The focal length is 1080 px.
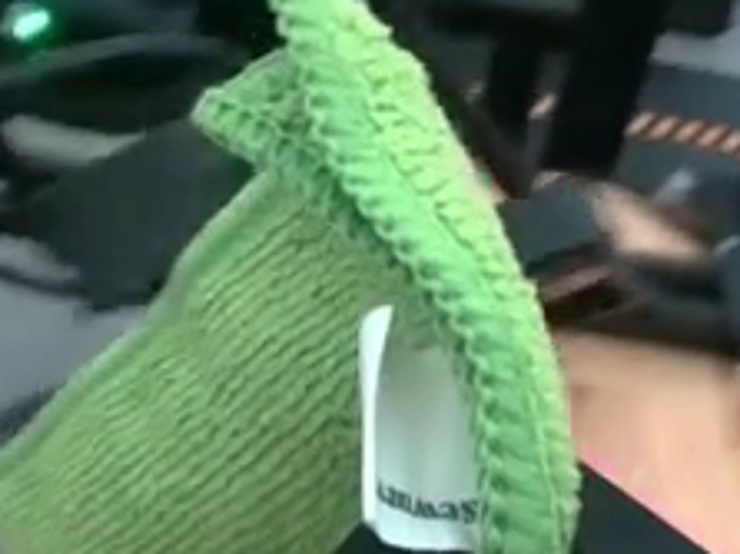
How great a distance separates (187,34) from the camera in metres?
0.305

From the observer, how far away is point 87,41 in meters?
0.294

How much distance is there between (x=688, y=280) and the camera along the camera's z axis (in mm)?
667

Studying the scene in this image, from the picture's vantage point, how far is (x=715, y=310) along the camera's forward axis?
2.103 ft

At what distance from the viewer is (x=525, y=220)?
26.7cm

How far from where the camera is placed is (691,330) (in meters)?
0.632

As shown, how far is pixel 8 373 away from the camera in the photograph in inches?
68.06
